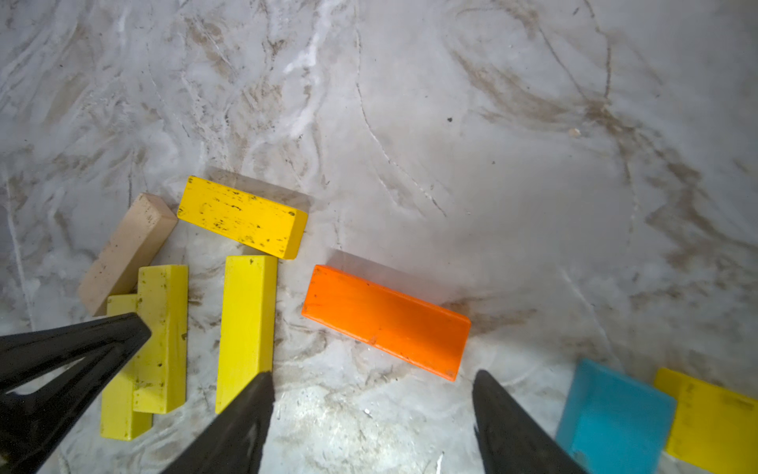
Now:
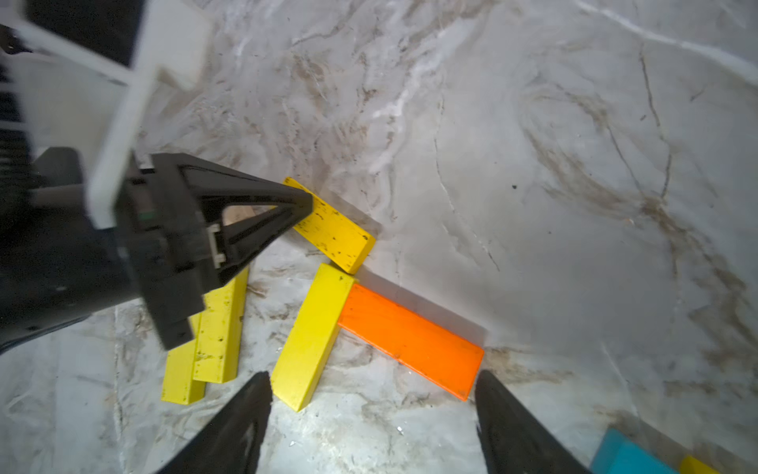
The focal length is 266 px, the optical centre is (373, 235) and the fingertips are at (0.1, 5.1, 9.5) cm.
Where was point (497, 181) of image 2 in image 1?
[431, 117]
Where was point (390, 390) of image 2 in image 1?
[351, 373]
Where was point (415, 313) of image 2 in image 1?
[369, 282]
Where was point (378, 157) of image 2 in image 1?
[298, 118]
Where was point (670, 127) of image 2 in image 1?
[606, 16]
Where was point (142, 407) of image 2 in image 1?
[89, 455]
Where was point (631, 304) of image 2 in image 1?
[587, 222]
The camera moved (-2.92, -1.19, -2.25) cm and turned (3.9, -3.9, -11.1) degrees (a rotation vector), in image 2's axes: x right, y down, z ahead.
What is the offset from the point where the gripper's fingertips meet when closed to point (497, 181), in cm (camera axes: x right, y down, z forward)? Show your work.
Match in image 1: (431, 117)
Lens distortion: small, but non-square pixels can throw off triangulation
Estimated depth ≈ 18.3 cm
Right of the camera ≈ 8.6 cm
Down from the camera ≈ -3.5 cm
From the fingertips = (right, down, depth) - fingertips = (8.6, -3.5, 18.3) - (0.1, 5.1, 9.5) = (8.5, -8.6, 8.8) cm
If I closed now, would that point be between the fingertips? no
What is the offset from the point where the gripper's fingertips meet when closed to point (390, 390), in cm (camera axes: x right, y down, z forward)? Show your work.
Match in image 1: (351, 373)
Lens distortion: small
With the camera's turn undone = (351, 373) rotated by (-3.9, 3.9, 11.1) degrees = (340, 390)
Shift in x = 340 - 390 = -50 px
Pixels from centre = 340 - 373 = -33 px
Depth = (focal length * move right - pixels from centre * move ahead) / shift = (266 * (-2.92) - (-33) * (-2.25)) / (-50) = (-776.72 - 74.25) / (-50) = -850.97 / (-50) = 17.0 cm
Right of the camera ≈ 1.1 cm
Down from the camera ≈ 9.2 cm
From the fingertips = (right, down, depth) - fingertips = (1.1, 9.2, 17.0) - (0.1, 5.1, 9.5) = (1.0, 4.1, 7.5) cm
If I closed now, would that point be between the fingertips? no
